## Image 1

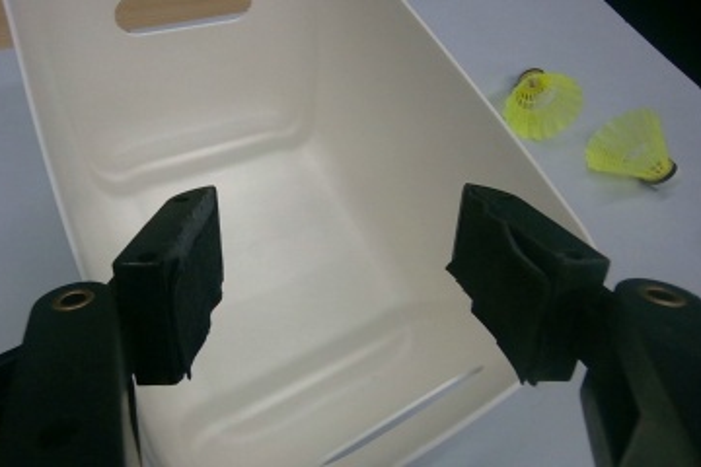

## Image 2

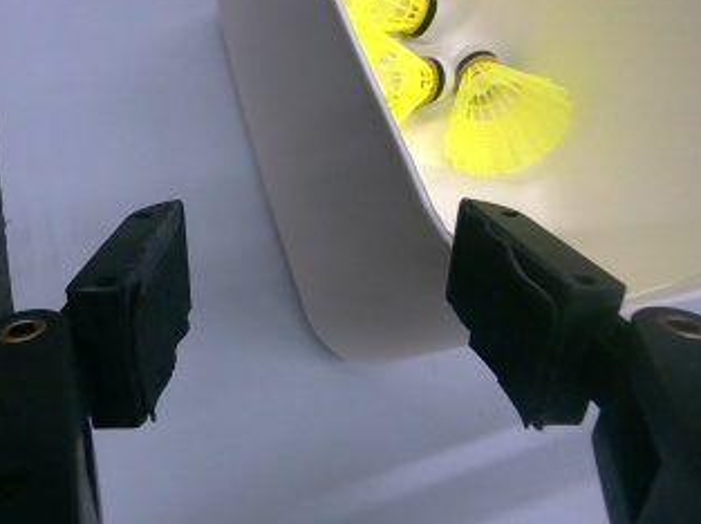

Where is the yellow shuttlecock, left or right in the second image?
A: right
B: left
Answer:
A
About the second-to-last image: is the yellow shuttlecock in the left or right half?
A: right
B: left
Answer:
A
